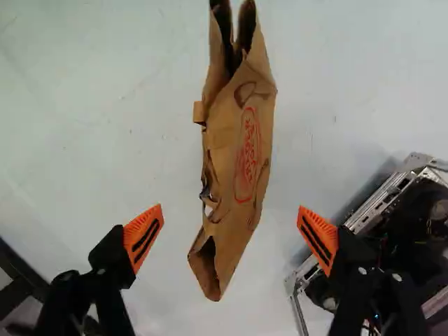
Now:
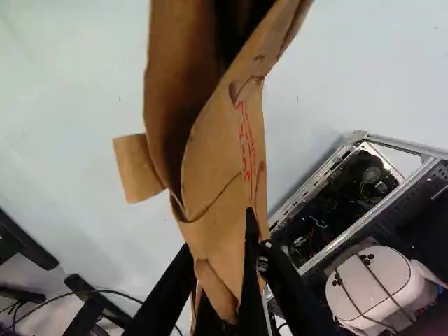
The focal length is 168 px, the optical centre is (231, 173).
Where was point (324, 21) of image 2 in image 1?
[364, 28]
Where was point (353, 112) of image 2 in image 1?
[404, 129]
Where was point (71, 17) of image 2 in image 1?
[75, 48]
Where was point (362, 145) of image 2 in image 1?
[424, 172]
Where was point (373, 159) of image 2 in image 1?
[442, 191]
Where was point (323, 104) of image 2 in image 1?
[366, 123]
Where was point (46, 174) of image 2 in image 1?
[56, 216]
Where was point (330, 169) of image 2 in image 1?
[383, 201]
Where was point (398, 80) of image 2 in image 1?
out of view
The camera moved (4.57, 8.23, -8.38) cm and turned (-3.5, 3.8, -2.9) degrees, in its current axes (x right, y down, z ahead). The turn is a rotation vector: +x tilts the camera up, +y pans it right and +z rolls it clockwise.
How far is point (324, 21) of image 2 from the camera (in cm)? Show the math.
Same point in image 1: (364, 28)
Lens distortion: too large to triangulate
Depth ≈ 47.8 cm
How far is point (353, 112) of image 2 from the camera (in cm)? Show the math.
Same point in image 1: (404, 129)
Lens distortion: too large to triangulate
Depth ≈ 57.3 cm
